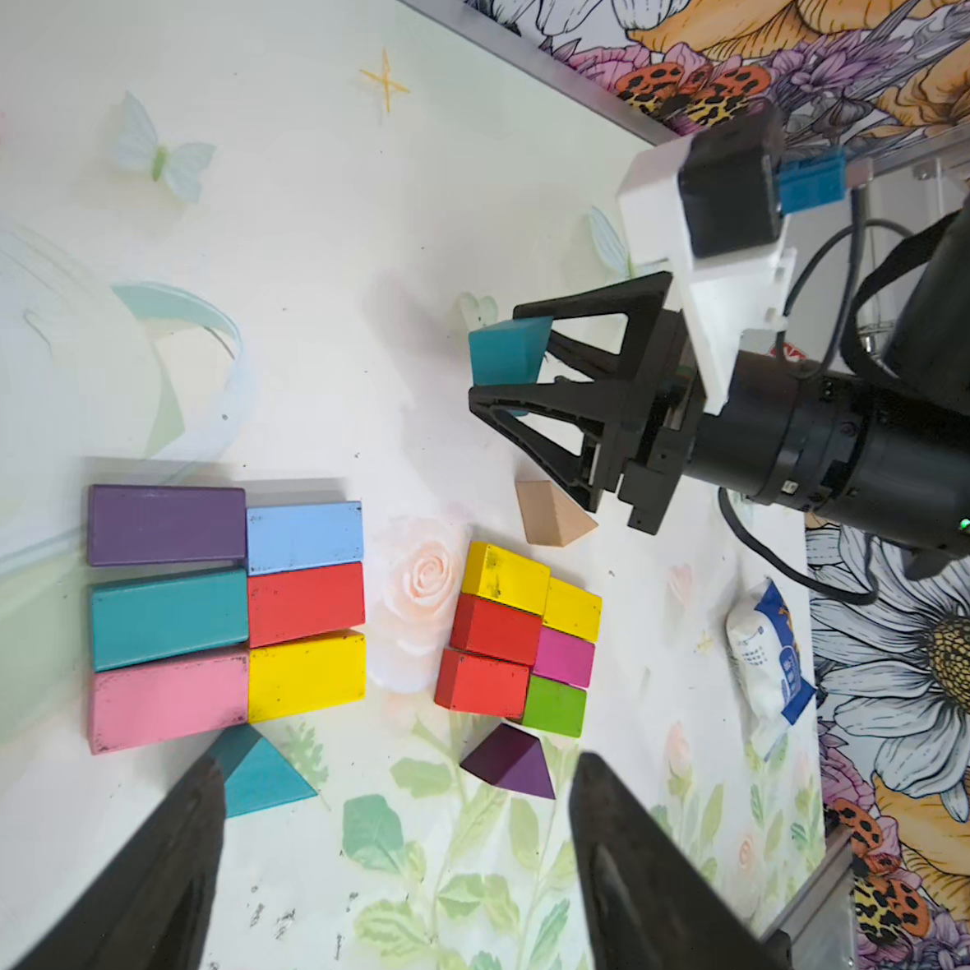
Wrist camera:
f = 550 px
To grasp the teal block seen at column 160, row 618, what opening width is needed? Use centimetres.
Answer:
2.9 cm
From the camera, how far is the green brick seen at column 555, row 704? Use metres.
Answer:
0.360 m
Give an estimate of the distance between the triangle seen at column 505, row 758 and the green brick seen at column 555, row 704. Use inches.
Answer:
2.2 in
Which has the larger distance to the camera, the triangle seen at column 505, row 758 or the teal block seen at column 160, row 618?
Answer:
The triangle
